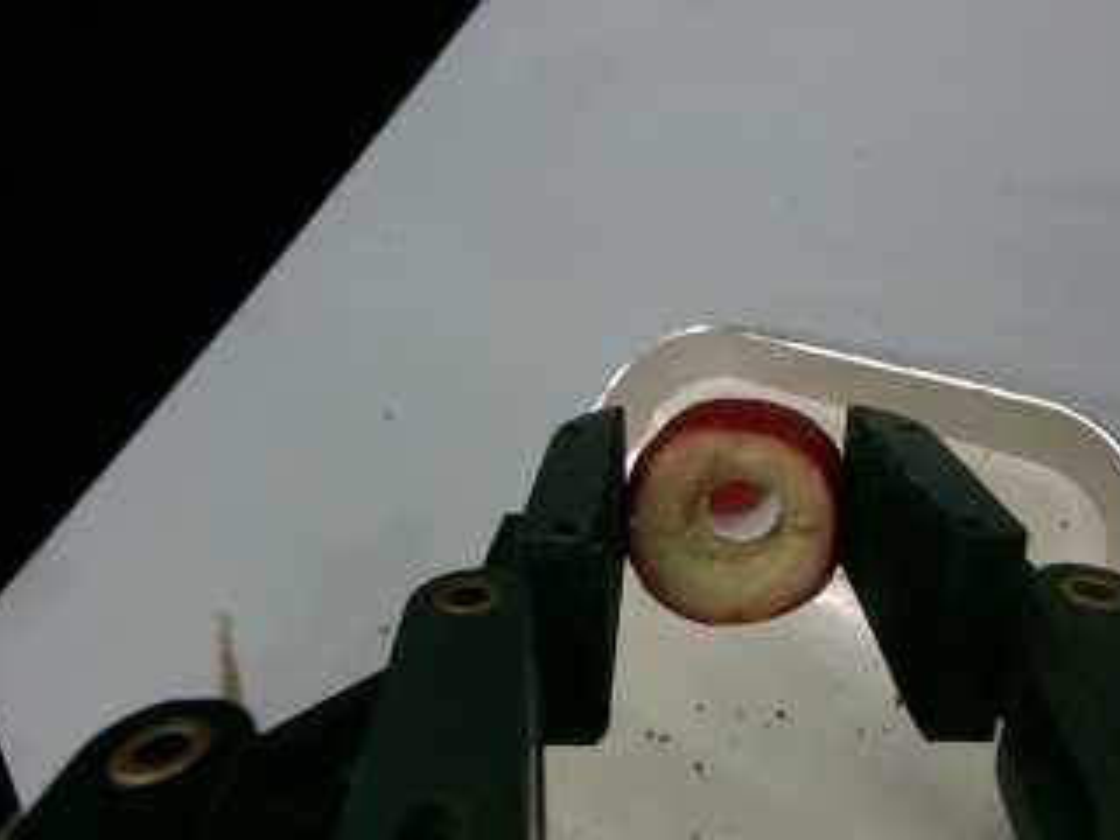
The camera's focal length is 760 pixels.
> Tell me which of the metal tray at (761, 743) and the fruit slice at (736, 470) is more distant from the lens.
The metal tray is farther.
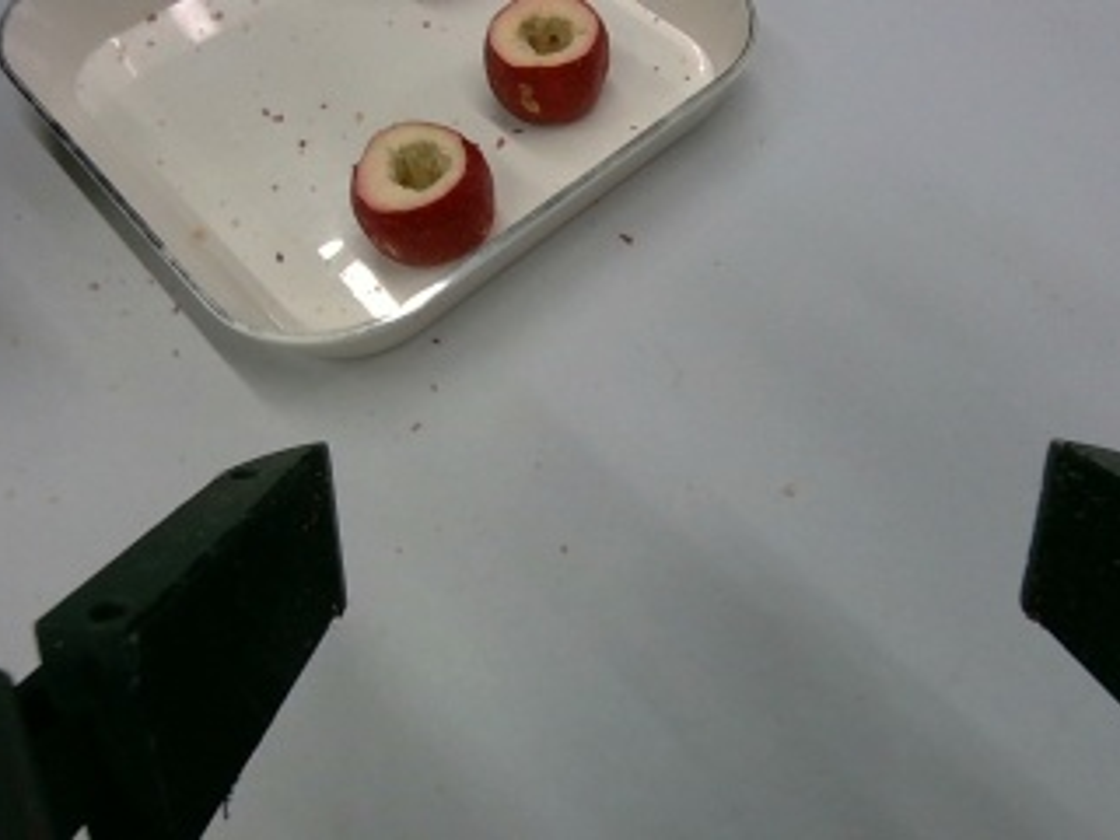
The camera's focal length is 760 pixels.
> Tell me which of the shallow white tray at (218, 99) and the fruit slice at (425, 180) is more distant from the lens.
The shallow white tray is farther.
